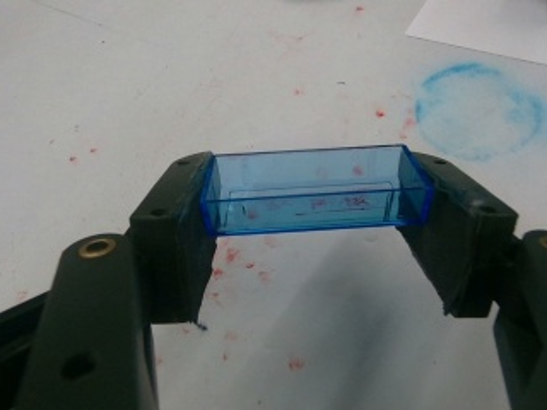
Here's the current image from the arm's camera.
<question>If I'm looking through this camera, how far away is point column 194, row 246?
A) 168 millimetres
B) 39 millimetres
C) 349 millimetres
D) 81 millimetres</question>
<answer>D</answer>
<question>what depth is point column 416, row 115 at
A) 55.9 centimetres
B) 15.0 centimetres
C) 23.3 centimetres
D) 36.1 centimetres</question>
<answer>B</answer>
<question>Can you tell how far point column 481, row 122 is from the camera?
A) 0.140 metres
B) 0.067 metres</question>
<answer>A</answer>
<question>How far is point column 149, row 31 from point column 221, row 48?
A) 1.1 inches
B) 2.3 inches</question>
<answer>B</answer>
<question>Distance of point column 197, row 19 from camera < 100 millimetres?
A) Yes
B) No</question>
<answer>B</answer>
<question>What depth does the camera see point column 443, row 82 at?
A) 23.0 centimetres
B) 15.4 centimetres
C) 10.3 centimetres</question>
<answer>B</answer>
